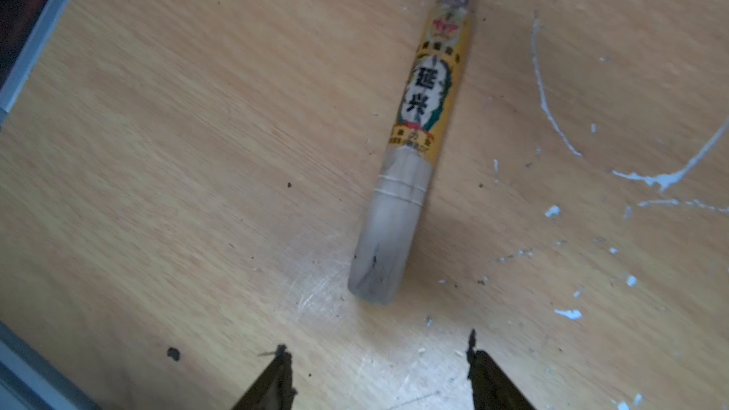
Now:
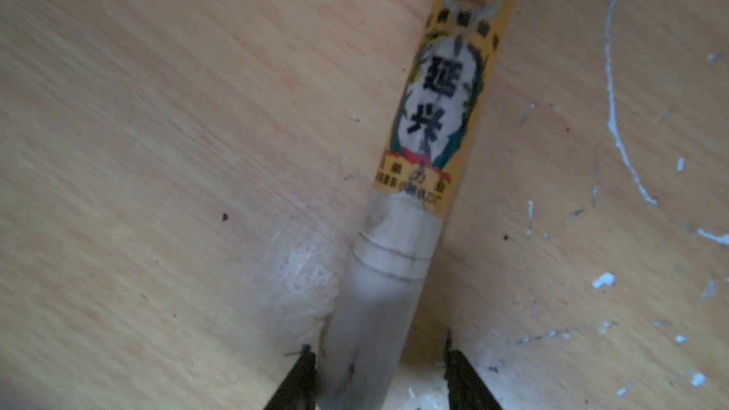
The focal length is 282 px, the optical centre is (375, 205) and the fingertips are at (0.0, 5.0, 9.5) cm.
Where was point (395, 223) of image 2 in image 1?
[400, 165]
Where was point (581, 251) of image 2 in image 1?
[533, 191]
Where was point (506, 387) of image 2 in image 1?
[491, 295]
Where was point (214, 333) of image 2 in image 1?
[279, 268]
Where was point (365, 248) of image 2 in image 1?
[382, 183]
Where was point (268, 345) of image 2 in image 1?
[318, 274]
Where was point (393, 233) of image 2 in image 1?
[399, 171]
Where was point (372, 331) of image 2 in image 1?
[387, 234]
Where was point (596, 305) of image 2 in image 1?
[549, 230]
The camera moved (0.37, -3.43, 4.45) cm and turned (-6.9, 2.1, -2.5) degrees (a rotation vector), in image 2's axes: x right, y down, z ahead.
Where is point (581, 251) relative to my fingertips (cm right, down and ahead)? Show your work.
Same point in image 1: (533, 191)
Lens distortion: small
With the camera's turn undone = (533, 191) rotated by (6.9, -2.1, 2.5) degrees = (523, 164)
Parallax in y = 164 - 251 = -87 px
Pixels from centre = 164 - 205 = -41 px
Depth = (focal length · move down - pixels from centre · move ahead) / parallax = (282 · (-3.43) - (-41) · 4.45) / (-87) = (-967.26 - (-182.45)) / (-87) = -784.81 / (-87) = 9.0 cm
Right of the camera = (x - centre x) · depth / focal length = (581 - 375) · 9.0 / 282 = 6.6 cm
Down from the camera = (y - centre y) · depth / focal length = (251 - 205) · 9.0 / 282 = 1.5 cm
Offset = (right, down, depth) - fingertips = (6.6, 1.5, 9.0) - (0.0, 5.0, 9.5) = (6.6, -3.5, -0.5) cm
Would the fingertips close on that exact spot? no
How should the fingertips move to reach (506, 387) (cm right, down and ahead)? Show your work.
Same point in image 1: (491, 295)
Lens distortion: small
With the camera's turn undone = (491, 295) rotated by (6.9, -2.1, 2.5) degrees = (473, 262)
Parallax in y = 262 - 387 = -125 px
Pixels from centre = 262 - 205 = 57 px
Depth = (focal length · move down - pixels from centre · move ahead) / parallax = (282 · (-3.43) - 57 · 4.45) / (-125) = (-967.26 - 253.65) / (-125) = -1220.91 / (-125) = 9.8 cm
Right of the camera ≈ 4.5 cm
Down from the camera ≈ 5.9 cm
Offset = (right, down, depth) - fingertips = (4.5, 5.9, 9.8) - (0.0, 5.0, 9.5) = (4.5, 0.9, 0.3) cm
Would the fingertips close on that exact spot? maybe
